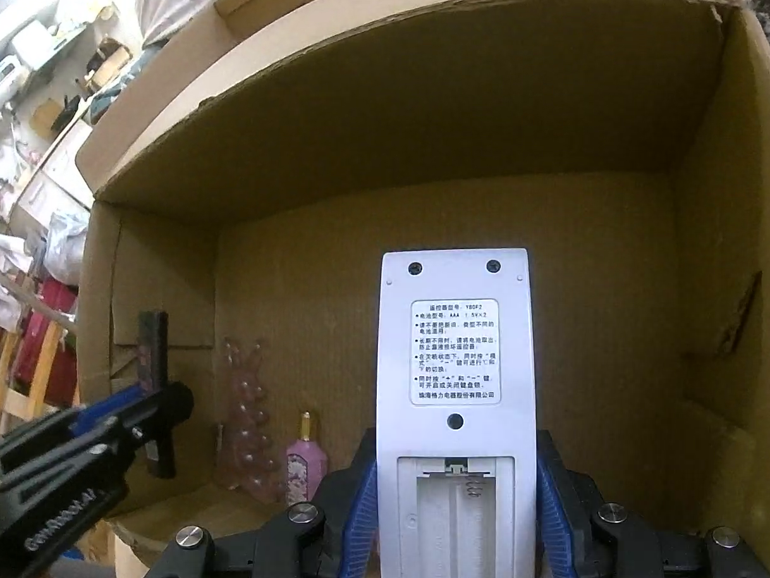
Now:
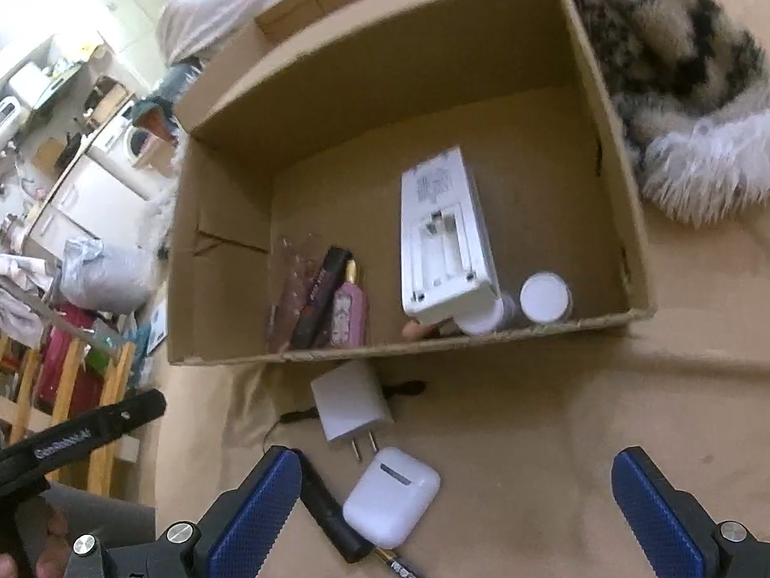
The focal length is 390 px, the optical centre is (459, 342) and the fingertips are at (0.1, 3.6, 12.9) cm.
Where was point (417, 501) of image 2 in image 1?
out of view
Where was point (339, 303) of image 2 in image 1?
[293, 467]
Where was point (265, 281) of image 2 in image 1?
[210, 387]
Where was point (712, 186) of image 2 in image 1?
out of view
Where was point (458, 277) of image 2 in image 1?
out of view
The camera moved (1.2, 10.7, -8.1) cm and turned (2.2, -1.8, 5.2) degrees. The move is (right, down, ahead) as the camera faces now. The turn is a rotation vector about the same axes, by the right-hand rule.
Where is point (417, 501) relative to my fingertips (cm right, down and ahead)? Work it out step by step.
Match in image 1: out of view, so can't triangulate
Depth by eye: about 18.1 cm
Right of the camera: about -2.1 cm
Down from the camera: about 7.9 cm
From the fingertips = (right, down, depth) - fingertips = (-2.1, 7.9, 18.1) - (0.1, 3.6, 12.9) = (-2.2, 4.3, 5.2) cm
Between the fingers? no
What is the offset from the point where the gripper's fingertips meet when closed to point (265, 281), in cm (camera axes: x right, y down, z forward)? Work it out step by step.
Match in image 1: (210, 387)
Lens distortion: too large to triangulate
Depth by eye: about 30.3 cm
Right of the camera: about -16.6 cm
Down from the camera: about -5.2 cm
From the fingertips = (right, down, depth) - fingertips = (-16.6, -5.2, 30.3) - (0.1, 3.6, 12.9) = (-16.7, -8.8, 17.4) cm
Between the fingers? no
